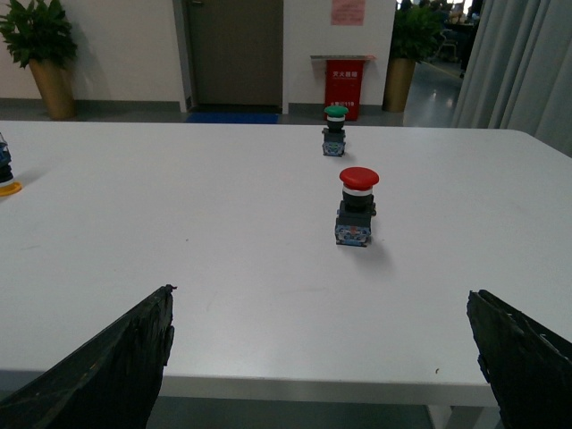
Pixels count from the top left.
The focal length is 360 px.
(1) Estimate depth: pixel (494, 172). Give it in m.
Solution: 0.546 metres
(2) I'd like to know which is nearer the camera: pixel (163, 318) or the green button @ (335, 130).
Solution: pixel (163, 318)
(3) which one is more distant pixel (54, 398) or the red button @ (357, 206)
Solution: the red button @ (357, 206)
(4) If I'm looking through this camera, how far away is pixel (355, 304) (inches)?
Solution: 11.8 inches
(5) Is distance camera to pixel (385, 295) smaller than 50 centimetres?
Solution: yes
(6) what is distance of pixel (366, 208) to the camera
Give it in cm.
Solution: 34.7 centimetres
